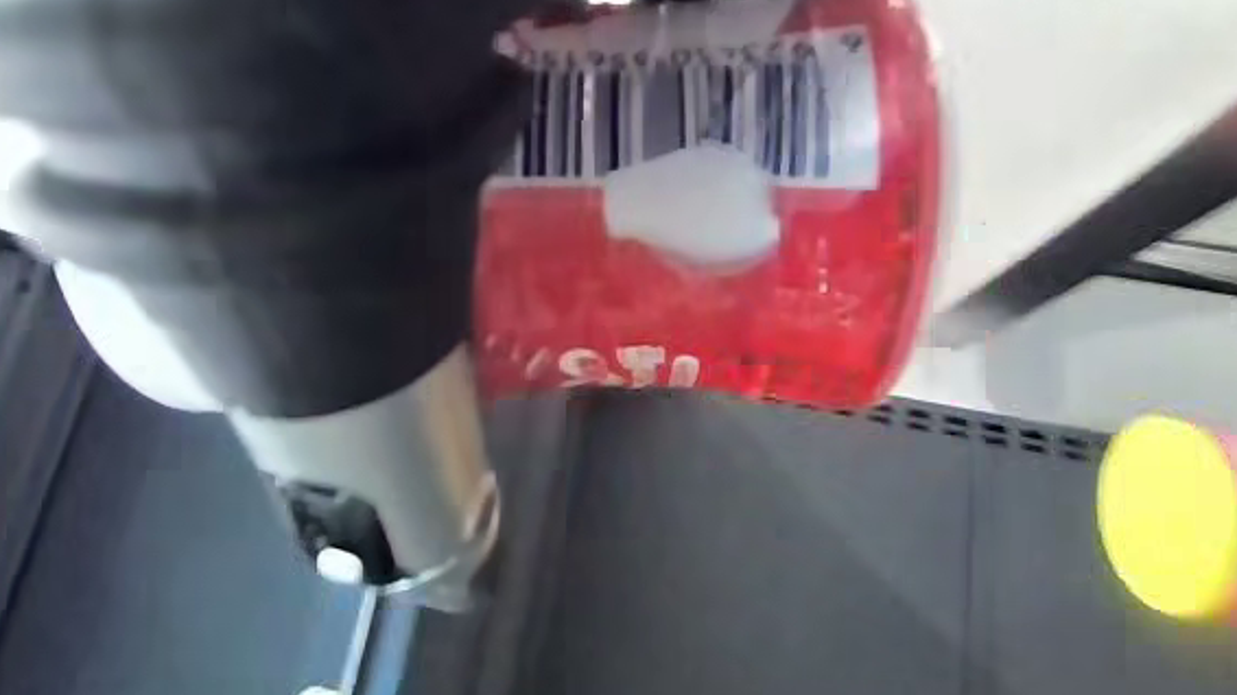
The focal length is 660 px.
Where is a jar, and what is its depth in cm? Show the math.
Position in the image: (709, 239)
Edge pixels: (706, 388), (718, 1)
Apparent size = √((718 − 706)² + (388 − 1)²) = 387 px
Actual size ≈ 5.2 cm
Distance from the camera = focal length × actual size / apparent size = 660 × 5.2 / 387 = 8.9 cm
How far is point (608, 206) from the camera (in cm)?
8.5
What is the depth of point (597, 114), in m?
0.09
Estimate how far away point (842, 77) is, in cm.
8.1
